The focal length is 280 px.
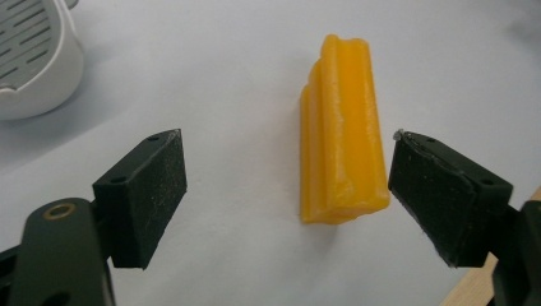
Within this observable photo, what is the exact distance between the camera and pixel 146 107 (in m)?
0.210

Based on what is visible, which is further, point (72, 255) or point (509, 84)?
point (509, 84)

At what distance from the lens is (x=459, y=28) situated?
29.0 centimetres

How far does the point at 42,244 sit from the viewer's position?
0.189ft

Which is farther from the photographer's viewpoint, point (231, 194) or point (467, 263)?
point (231, 194)

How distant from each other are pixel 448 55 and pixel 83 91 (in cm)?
33.0

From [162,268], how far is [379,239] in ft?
0.479

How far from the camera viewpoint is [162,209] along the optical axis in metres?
0.087

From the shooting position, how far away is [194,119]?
0.693 feet

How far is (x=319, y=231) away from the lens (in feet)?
0.627

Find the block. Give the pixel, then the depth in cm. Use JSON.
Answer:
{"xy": [343, 137], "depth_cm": 14.3}

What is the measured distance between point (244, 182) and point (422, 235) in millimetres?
135

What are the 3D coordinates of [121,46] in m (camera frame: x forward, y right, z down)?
(0.228, -0.123, -0.088)

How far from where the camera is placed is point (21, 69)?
0.172 meters

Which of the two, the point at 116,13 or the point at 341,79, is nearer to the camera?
the point at 341,79

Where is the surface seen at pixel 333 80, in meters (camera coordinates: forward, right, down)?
(0.158, 0.037, -0.041)

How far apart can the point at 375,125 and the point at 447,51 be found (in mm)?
195

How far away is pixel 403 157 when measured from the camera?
3.78 inches
